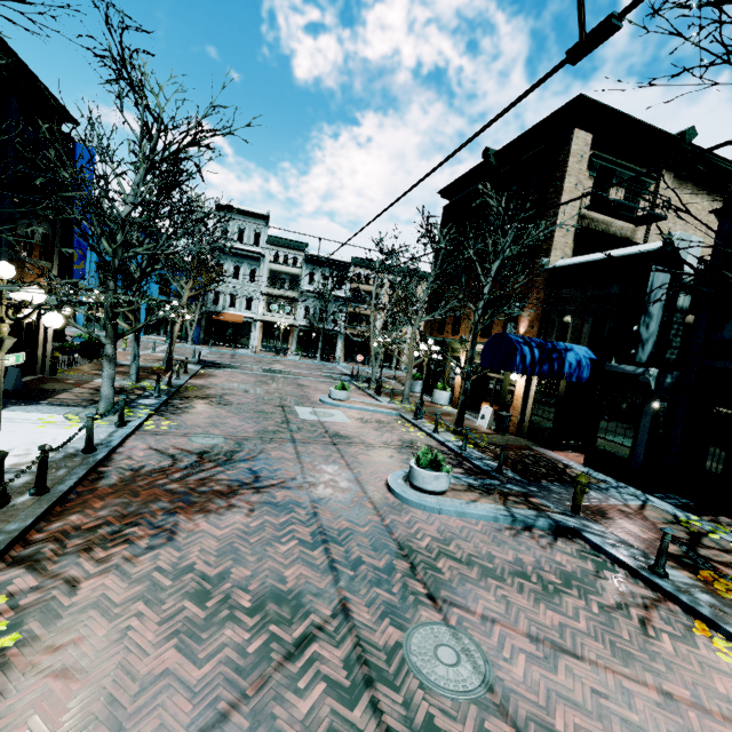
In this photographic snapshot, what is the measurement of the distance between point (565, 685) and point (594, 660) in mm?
727

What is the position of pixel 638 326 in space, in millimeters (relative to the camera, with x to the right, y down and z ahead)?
(8239, -1192, 11055)

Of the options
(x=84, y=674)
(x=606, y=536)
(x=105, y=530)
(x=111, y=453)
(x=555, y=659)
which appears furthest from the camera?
(x=111, y=453)

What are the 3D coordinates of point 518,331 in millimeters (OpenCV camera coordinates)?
(7079, -1617, 16969)

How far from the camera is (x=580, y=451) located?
49.3 feet

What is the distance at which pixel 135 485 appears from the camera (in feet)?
23.6

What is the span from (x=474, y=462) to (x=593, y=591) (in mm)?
5580

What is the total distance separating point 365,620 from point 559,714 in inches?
88.1

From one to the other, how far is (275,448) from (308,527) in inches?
164

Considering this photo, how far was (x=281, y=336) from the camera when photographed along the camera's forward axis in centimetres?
3994

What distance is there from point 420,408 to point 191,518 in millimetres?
11817

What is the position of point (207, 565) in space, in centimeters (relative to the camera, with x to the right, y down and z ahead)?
(-227, 286, 525)

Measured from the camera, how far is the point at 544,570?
21.1ft

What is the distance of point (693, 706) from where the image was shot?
4.16 meters

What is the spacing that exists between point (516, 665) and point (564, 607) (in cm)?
166

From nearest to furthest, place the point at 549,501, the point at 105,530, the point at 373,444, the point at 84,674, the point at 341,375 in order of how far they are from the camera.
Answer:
the point at 84,674
the point at 105,530
the point at 549,501
the point at 373,444
the point at 341,375

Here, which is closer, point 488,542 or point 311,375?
point 488,542

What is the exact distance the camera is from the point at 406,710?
362cm

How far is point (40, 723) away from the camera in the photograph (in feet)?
10.0

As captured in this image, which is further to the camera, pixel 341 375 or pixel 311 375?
pixel 341 375

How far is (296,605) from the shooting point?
15.6 ft

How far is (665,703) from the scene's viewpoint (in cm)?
414

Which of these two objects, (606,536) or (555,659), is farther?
(606,536)
